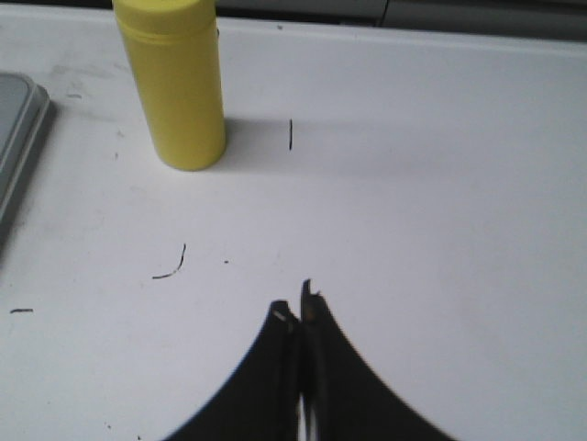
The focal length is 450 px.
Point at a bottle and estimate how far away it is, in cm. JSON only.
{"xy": [170, 37], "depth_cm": 27.5}
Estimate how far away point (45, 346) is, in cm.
31.3
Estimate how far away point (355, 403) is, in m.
0.069
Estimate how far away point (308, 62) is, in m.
0.481
